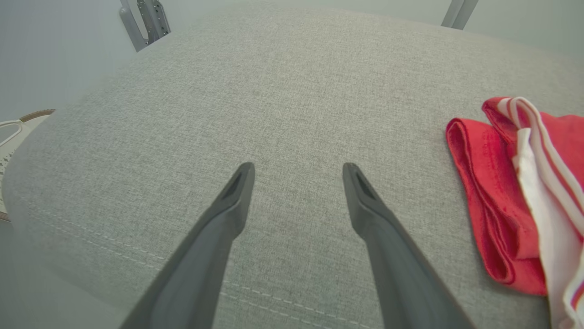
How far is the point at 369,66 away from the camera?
0.245 meters

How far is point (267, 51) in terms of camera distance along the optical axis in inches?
10.30

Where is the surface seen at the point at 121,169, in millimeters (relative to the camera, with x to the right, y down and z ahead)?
(-130, 10, 165)

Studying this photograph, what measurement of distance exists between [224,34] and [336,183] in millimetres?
264

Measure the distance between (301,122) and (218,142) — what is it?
0.070 metres

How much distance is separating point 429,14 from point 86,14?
3.177ft

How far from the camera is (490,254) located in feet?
0.421

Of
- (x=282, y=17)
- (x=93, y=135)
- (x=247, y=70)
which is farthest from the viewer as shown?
(x=282, y=17)

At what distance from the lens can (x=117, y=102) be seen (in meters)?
0.207

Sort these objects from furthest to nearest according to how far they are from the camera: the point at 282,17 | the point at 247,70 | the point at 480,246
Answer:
the point at 282,17 > the point at 247,70 > the point at 480,246

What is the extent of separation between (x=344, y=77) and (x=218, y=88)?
127 millimetres

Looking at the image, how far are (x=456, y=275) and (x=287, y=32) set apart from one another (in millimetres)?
313

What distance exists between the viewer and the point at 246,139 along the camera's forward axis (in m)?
0.179

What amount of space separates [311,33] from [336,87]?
0.127 meters

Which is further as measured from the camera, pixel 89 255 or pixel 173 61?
pixel 173 61

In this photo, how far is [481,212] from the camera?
14.1 centimetres

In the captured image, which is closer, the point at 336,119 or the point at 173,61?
the point at 336,119

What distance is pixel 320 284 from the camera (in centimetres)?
12.8

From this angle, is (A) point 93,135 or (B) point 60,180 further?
(A) point 93,135

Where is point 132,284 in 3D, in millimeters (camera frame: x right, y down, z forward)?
(-97, 78, 129)

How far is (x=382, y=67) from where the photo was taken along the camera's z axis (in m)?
0.243

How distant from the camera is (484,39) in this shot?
0.320 m

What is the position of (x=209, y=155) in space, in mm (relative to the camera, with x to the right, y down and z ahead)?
(-64, -1, 171)
